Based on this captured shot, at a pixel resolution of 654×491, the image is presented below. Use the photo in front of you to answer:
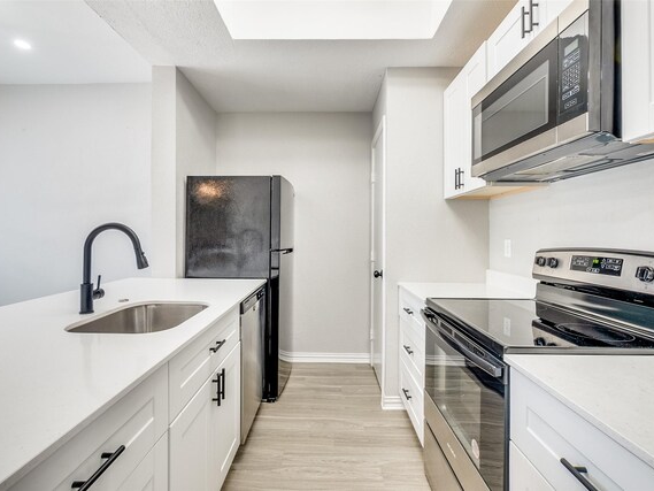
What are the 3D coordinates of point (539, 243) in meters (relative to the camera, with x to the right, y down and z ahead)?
(1.12, -0.01, 1.84)

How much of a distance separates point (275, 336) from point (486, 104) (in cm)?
196

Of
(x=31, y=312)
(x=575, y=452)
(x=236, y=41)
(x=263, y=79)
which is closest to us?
(x=575, y=452)

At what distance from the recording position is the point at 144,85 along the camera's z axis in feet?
10.7

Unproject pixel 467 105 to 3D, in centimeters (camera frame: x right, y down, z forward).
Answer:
(82, -82, 203)

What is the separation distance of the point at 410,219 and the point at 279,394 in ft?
5.43

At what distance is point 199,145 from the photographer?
9.50ft

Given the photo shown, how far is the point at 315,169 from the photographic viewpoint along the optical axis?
11.0 ft

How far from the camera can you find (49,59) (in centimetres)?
279

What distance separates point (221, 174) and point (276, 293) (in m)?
1.49

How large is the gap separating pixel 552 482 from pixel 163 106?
2841 mm

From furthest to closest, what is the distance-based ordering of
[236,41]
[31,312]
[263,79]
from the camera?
1. [263,79]
2. [236,41]
3. [31,312]

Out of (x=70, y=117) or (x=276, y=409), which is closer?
(x=276, y=409)

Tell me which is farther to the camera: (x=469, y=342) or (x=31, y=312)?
(x=31, y=312)

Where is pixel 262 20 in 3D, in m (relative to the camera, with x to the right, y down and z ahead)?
(-0.40, -1.40, 2.10)

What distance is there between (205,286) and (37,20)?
7.21ft

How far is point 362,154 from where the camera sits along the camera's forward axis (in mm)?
3364

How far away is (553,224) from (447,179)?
0.78m

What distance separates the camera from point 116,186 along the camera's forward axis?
3269 millimetres

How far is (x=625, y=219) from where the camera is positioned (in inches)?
51.8

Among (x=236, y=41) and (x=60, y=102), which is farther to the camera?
(x=60, y=102)

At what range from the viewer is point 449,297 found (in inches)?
71.4

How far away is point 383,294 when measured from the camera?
99.8 inches
